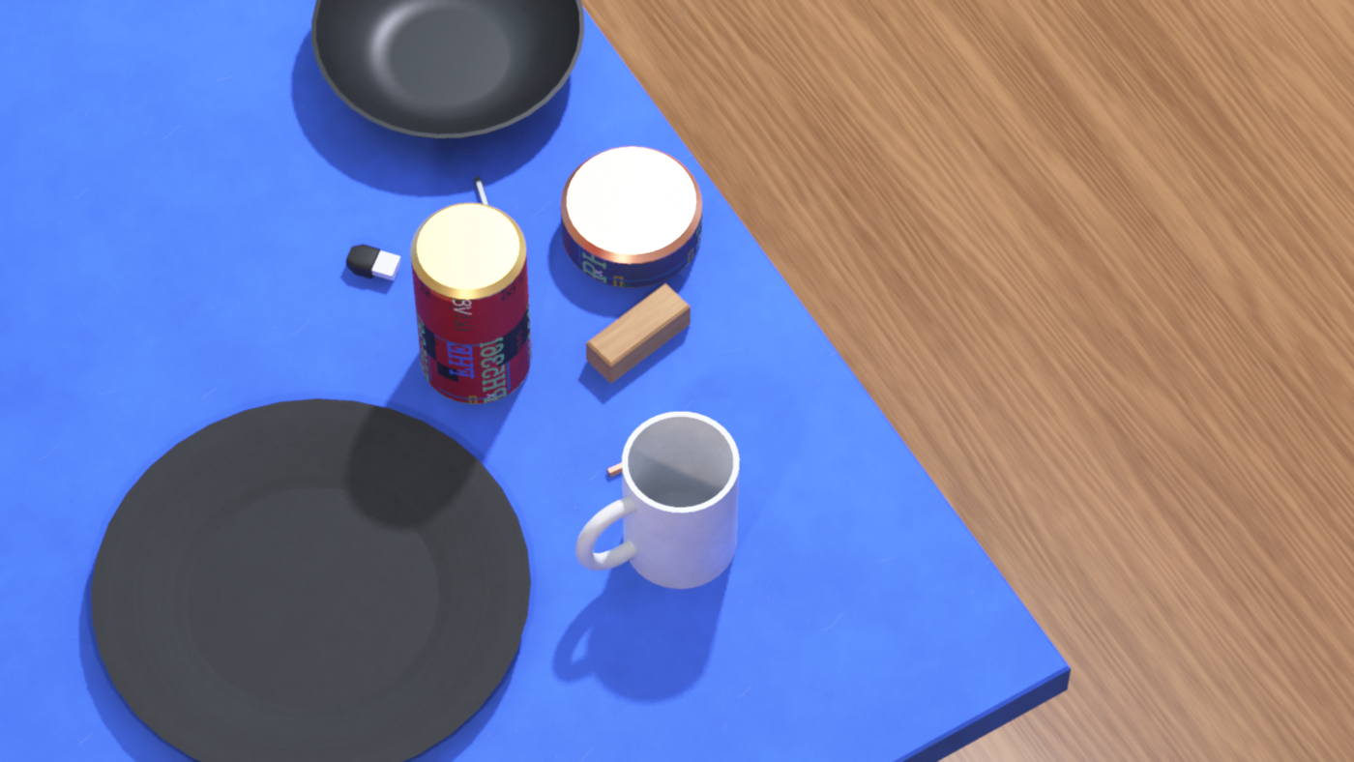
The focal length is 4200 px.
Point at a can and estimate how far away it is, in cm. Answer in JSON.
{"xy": [632, 217], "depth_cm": 250.4}
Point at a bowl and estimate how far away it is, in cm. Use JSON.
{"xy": [447, 60], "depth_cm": 260.3}
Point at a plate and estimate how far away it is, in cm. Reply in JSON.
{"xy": [310, 587], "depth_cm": 240.7}
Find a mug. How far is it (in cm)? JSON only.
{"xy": [672, 503], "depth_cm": 243.7}
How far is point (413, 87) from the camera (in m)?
2.592
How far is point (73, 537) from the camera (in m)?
2.429
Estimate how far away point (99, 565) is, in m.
2.400
